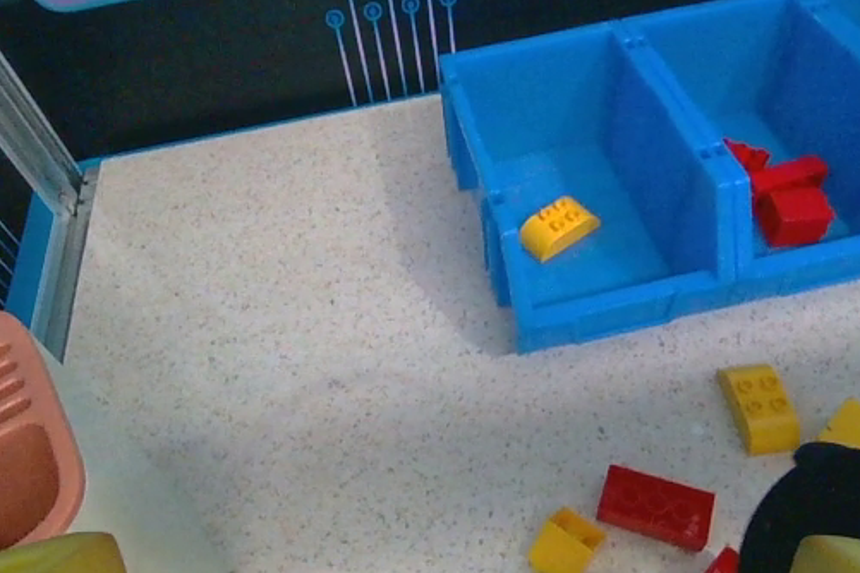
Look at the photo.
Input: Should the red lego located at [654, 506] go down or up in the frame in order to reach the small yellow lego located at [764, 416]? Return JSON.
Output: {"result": "up"}
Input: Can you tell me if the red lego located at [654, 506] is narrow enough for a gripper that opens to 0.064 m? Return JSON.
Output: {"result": true}
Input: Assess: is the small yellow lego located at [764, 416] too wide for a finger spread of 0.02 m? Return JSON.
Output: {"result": true}
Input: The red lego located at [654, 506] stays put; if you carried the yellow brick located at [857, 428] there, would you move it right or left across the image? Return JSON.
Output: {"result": "left"}
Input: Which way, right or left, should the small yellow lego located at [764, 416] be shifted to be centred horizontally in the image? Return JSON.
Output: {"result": "left"}
